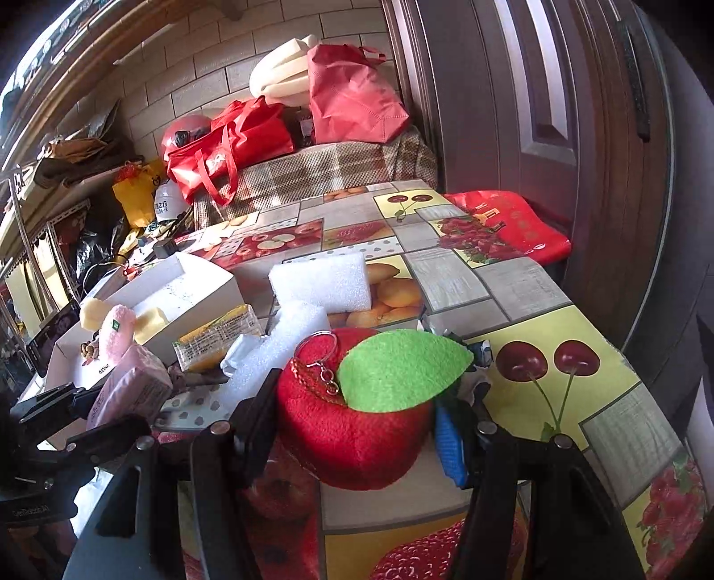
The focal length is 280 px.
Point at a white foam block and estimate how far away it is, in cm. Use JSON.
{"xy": [333, 283], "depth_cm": 23.0}
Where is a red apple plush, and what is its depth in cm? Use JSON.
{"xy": [350, 449], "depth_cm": 8.2}
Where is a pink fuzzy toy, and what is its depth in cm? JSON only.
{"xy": [120, 335], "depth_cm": 21.1}
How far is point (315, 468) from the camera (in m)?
0.09
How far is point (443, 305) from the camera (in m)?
0.23
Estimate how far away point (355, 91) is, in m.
0.54
